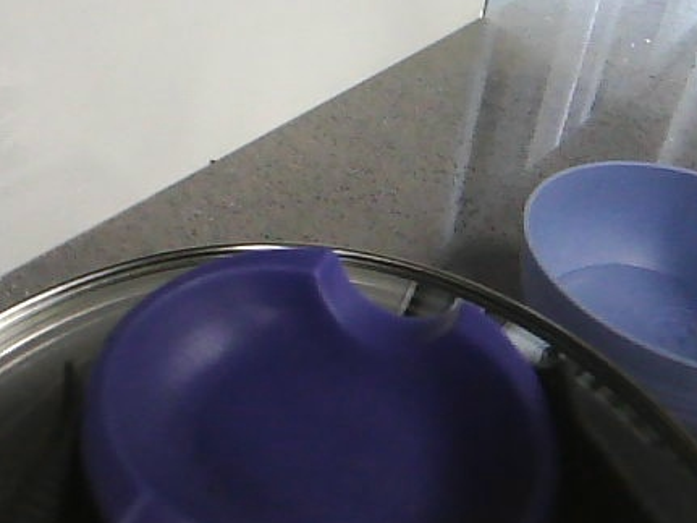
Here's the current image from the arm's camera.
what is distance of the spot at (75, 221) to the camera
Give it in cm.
about 42.5 centimetres

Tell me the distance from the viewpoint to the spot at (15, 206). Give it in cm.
about 38.6 centimetres

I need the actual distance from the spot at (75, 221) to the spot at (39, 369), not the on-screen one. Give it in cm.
about 27.0 centimetres

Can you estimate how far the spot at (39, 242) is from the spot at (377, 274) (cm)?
about 26.6 centimetres

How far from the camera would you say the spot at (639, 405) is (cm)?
about 19.1 centimetres

